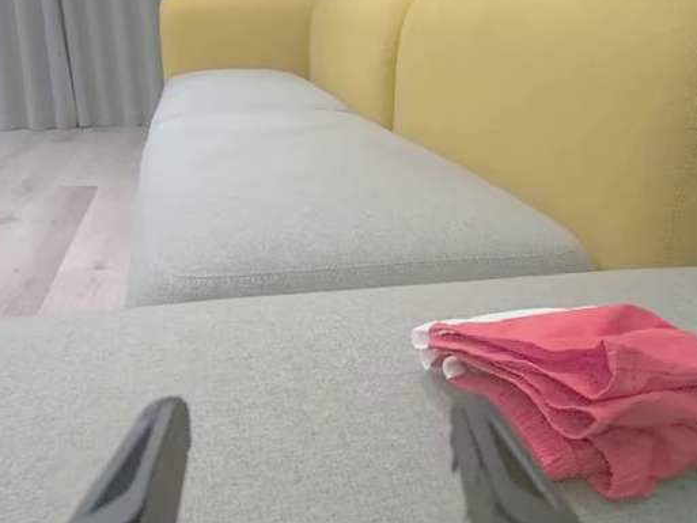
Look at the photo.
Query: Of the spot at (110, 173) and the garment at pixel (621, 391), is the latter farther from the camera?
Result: No.
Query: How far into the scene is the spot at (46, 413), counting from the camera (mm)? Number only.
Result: 370
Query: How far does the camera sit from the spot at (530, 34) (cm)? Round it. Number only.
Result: 109
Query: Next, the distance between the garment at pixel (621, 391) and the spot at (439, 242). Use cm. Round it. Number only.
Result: 51
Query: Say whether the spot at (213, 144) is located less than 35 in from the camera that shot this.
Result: No.
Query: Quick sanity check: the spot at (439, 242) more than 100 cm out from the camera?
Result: No.
